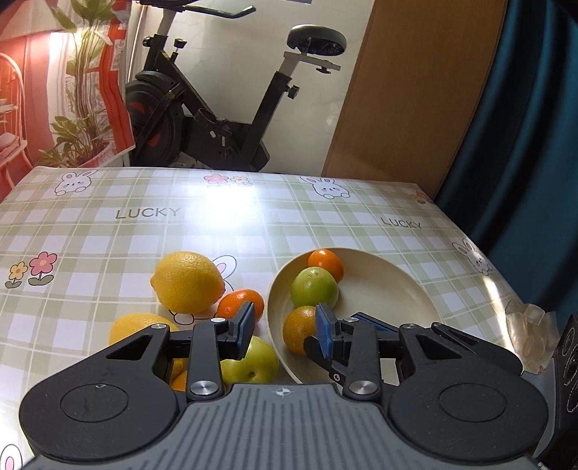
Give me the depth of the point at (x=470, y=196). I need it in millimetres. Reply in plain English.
Depth: 543 mm.
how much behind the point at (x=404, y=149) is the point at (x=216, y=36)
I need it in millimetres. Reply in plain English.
394 mm farther.
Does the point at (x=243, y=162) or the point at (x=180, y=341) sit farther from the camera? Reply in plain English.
The point at (x=243, y=162) is the more distant one.
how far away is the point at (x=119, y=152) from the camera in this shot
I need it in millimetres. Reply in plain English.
I'd estimate 965 mm.
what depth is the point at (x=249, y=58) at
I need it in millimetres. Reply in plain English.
It's roughly 1060 mm from the lens.
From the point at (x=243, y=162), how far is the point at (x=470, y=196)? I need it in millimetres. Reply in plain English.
848 mm or so.
